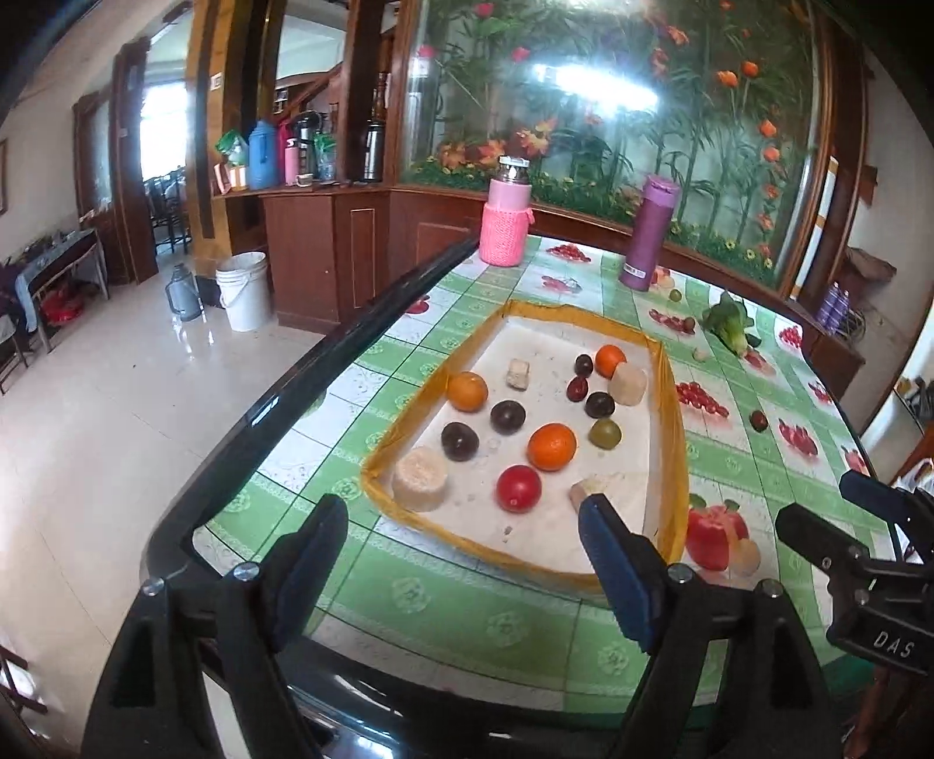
- A rope from the camera is just long enough to reach the green fruit located at (605, 433). Would it reach the purple flask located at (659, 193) too?
a) yes
b) no
- b
- If the lens is focused on the purple flask, should I tell the photographer to turn the focus nearer or farther to sharpen the green fruit located at (605, 433)?
a) farther
b) nearer
- b
